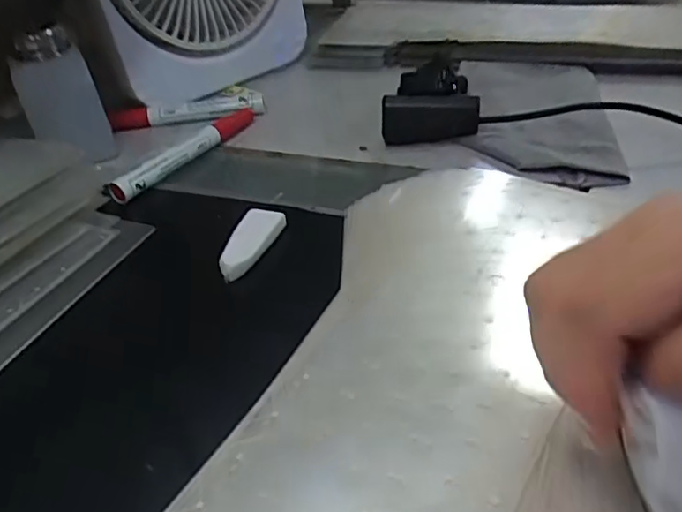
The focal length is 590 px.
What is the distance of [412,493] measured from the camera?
211 millimetres

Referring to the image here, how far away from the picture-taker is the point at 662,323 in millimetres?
157

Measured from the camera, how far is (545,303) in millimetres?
185

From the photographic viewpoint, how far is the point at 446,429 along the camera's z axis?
0.230 m

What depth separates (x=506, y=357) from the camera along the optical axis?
0.828 feet

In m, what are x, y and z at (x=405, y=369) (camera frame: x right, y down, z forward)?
(0.028, 0.049, 0.255)

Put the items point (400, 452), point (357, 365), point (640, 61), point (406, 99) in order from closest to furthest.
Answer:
1. point (400, 452)
2. point (357, 365)
3. point (406, 99)
4. point (640, 61)

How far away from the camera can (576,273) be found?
178mm

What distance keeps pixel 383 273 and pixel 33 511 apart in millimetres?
268

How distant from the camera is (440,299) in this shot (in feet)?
0.940

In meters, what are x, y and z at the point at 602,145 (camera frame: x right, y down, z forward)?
(0.178, -0.076, 0.401)

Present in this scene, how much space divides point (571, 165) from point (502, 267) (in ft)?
0.398

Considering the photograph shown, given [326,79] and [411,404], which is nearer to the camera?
[411,404]

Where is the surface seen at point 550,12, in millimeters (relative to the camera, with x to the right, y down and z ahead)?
(215, -250, 604)

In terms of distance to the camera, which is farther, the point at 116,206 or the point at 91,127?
the point at 91,127

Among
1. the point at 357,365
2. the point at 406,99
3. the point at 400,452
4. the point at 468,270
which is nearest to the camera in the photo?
the point at 400,452

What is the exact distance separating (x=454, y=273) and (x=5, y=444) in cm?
29.5

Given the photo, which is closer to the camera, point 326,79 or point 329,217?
point 329,217

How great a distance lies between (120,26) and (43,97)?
96 millimetres

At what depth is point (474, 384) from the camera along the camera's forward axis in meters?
0.244

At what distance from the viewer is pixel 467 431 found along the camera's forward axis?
0.751 feet

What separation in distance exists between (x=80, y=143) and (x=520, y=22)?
44.2 centimetres

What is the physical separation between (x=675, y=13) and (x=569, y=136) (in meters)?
0.297
